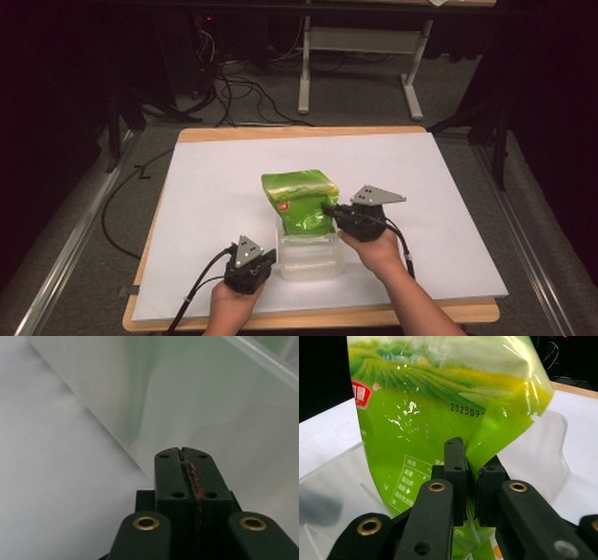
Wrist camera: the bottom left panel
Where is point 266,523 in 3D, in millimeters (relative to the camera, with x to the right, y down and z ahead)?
(26, 17, 68)

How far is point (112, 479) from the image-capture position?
15.1 cm

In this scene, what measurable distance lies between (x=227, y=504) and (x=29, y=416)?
0.130 m

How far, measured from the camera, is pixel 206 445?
98 mm

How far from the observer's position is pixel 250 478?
8.9 cm

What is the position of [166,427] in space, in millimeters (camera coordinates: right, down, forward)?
(6, -7, 116)

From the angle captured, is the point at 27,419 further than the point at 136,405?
Yes

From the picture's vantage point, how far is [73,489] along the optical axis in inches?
5.70

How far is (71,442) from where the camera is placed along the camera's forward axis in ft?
0.531

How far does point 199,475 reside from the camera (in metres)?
0.084

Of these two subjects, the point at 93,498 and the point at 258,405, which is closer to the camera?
the point at 258,405

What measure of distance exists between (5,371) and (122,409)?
0.092 metres

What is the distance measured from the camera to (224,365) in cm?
9.0

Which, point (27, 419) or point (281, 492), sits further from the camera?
point (27, 419)

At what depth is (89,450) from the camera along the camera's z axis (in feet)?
0.524

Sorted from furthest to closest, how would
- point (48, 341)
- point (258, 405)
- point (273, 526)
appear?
point (48, 341) > point (258, 405) > point (273, 526)

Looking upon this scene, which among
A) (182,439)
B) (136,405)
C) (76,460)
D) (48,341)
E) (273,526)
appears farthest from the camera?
(48,341)

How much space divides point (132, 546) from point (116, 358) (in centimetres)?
9.0

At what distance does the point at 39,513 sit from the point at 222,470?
84 mm

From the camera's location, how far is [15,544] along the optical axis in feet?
0.411

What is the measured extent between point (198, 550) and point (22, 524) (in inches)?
3.39

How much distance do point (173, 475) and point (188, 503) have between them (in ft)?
0.040

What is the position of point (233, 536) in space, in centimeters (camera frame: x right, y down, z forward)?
(1.8, 1.9, 6.5)
